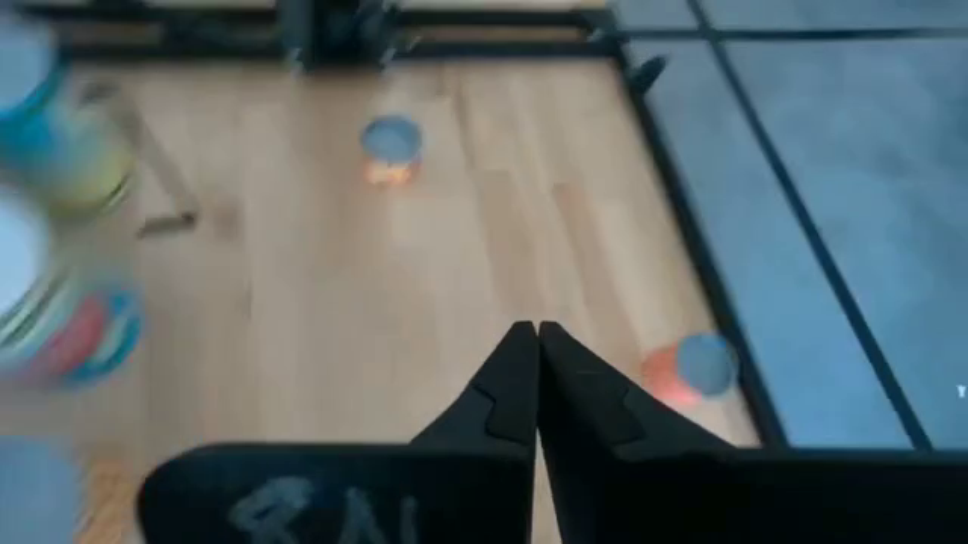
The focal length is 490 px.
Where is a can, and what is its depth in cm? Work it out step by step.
Location: (390, 141)
Edge pixels: (391, 115), (391, 185)
Span in pixels = 185 - 115 = 70 px
Physical span: about 7.4 cm
Distance = focal length * physical span / span in pixels = 490 * 7.4 / 70 = 51.8 cm
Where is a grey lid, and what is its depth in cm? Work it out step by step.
Location: (707, 367)
Edge pixels: (707, 334), (707, 395)
Span in pixels = 395 - 334 = 61 px
Physical span: about 5.9 cm
Distance = focal length * physical span / span in pixels = 490 * 5.9 / 61 = 47.4 cm
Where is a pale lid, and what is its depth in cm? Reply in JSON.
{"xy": [24, 227], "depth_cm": 20.5}
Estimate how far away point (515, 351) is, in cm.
8.8
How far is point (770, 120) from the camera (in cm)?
197.8
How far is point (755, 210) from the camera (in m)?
1.768
